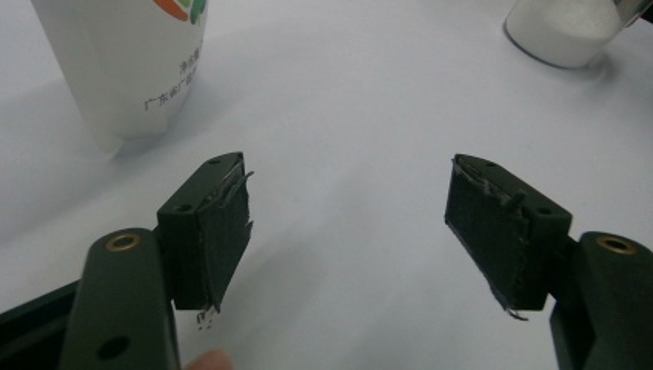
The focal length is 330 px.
If I'm looking through this camera, how far away is the spot at pixel (589, 50)? [centimeters]
26.0 cm
Am I right that the spot at pixel (413, 93) is closer to the camera than the spot at pixel (154, 31), or not? Yes or no?
no
I'd like to know the distance between the spot at pixel (137, 216) and the spot at pixel (589, 50). [centimeters]
33.2 cm
I'd like to know which is nearer the camera: the spot at pixel (562, 116) or the spot at pixel (30, 51).
the spot at pixel (30, 51)
what depth is the spot at pixel (62, 304) at
[centimeters]
6.4 cm
